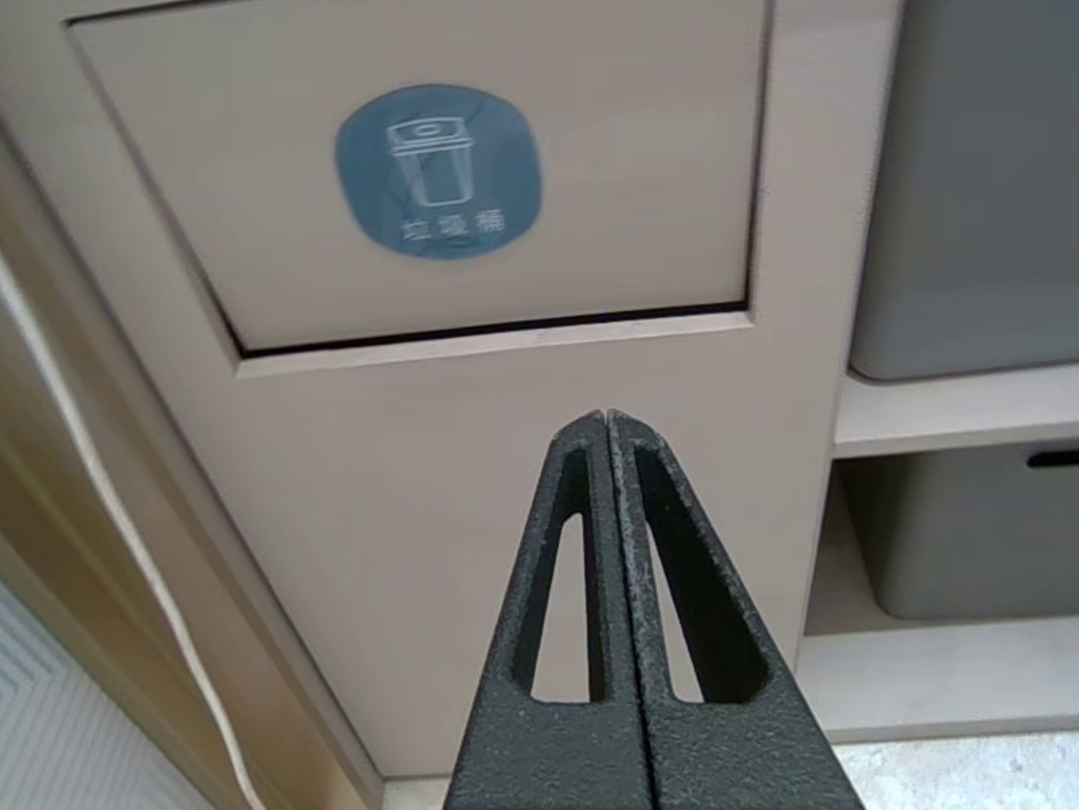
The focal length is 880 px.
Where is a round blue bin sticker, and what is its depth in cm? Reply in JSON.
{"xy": [437, 141], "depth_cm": 40.6}
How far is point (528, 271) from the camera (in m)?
0.467
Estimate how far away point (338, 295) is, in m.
0.477
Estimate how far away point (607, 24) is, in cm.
36.6
